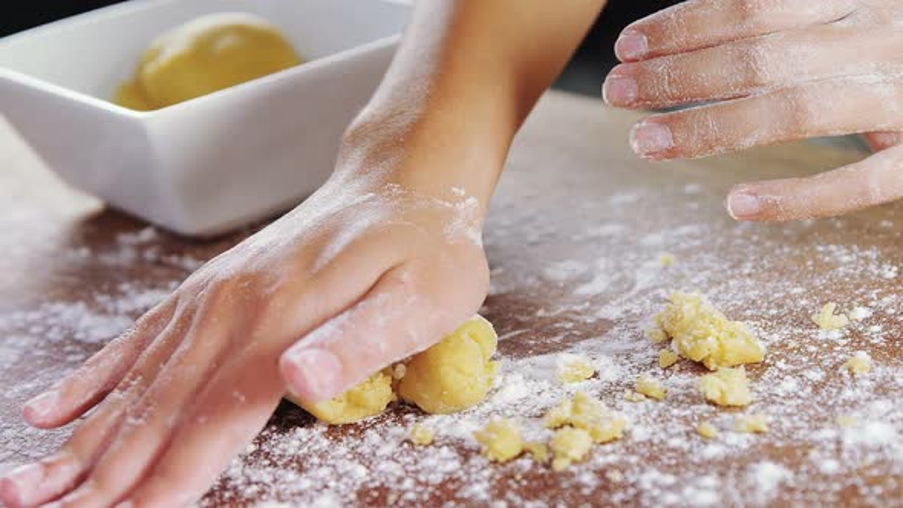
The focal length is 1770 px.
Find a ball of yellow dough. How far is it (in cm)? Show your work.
Position in the image: (207, 60)
Edge pixels: (118, 91), (283, 35)
Span in pixels = √((283 - 118)² + (91 - 35)²) = 174 px
True span ≈ 12.0 cm
Depth = focal length × true span / span in pixels = 1770 × 12.0 / 174 = 122.1 cm
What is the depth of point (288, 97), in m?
1.17
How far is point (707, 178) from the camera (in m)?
1.24
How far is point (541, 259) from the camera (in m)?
1.13
